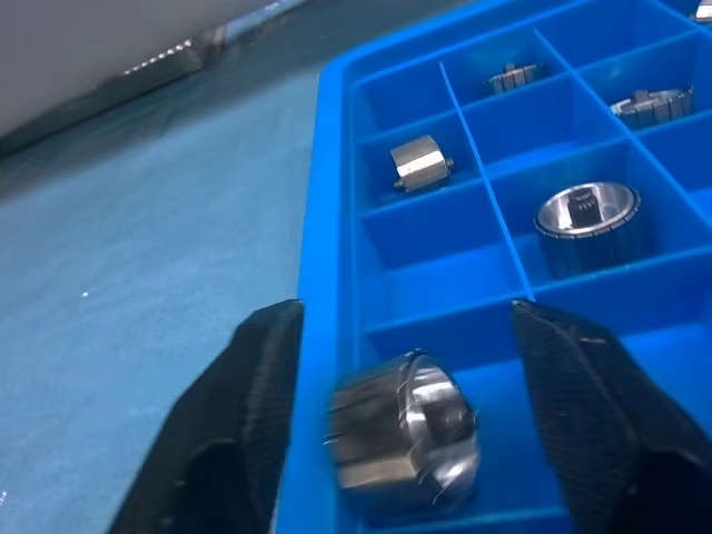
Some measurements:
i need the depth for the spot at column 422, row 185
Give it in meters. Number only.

0.193

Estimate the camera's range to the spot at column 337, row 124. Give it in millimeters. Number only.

205

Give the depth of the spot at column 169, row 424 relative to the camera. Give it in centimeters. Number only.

6.7

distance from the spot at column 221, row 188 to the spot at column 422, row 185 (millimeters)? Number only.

191

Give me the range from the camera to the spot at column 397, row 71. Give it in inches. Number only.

9.6

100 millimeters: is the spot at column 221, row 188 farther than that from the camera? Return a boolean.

true

